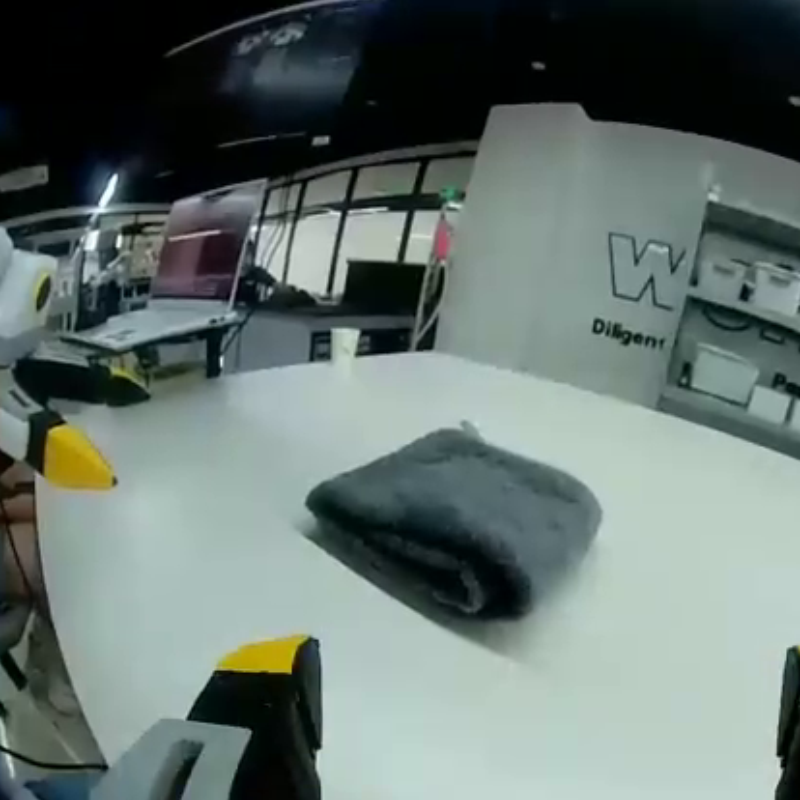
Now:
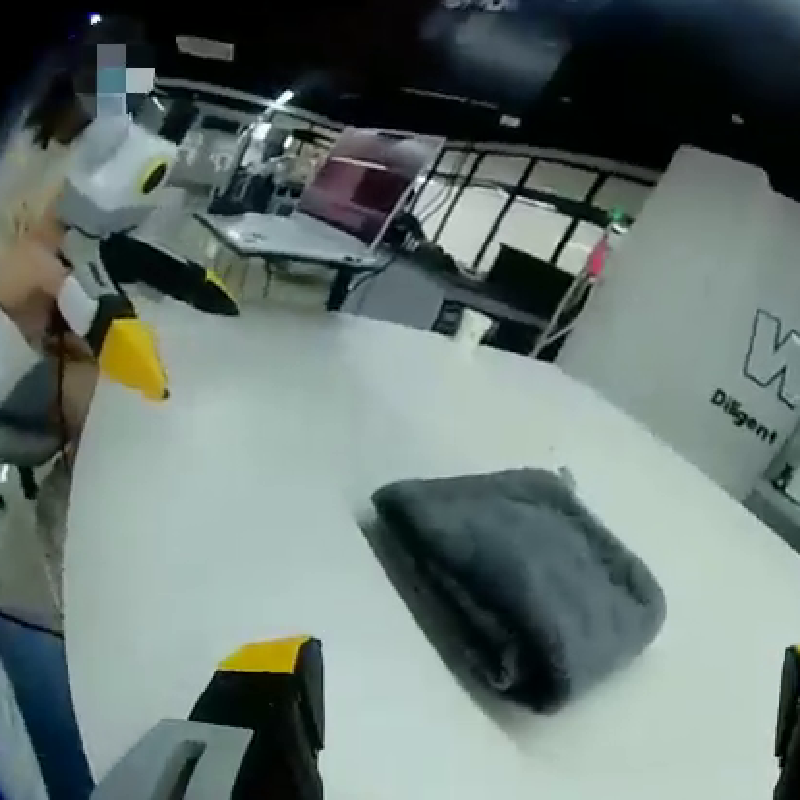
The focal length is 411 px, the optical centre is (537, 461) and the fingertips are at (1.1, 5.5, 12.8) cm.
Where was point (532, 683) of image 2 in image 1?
[499, 596]
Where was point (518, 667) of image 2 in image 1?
[482, 588]
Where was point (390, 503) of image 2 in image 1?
[322, 501]
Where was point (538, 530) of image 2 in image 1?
[456, 476]
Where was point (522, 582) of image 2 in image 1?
[454, 514]
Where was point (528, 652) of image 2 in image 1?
[484, 570]
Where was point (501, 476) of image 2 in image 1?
[409, 447]
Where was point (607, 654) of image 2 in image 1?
[556, 548]
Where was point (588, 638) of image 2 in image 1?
[531, 539]
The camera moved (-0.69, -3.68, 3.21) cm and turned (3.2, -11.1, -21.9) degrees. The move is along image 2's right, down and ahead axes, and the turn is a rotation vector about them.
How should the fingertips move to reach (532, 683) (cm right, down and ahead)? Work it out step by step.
Same point in image 1: (499, 596)
Lens distortion: too large to triangulate
Depth ≈ 20.2 cm
Right of the camera ≈ -0.3 cm
Down from the camera ≈ 12.2 cm
From the fingertips = (right, down, depth) - fingertips = (-0.3, 12.2, 20.2) - (1.1, 5.5, 12.8) = (-1.4, 6.7, 7.4) cm
Between the fingers? no
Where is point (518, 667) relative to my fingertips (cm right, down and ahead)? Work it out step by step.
Same point in image 1: (482, 588)
Lens distortion: too large to triangulate
Depth ≈ 20.4 cm
Right of the camera ≈ -1.0 cm
Down from the camera ≈ 11.2 cm
From the fingertips = (right, down, depth) - fingertips = (-1.0, 11.2, 20.4) - (1.1, 5.5, 12.8) = (-2.1, 5.7, 7.6) cm
Between the fingers? no
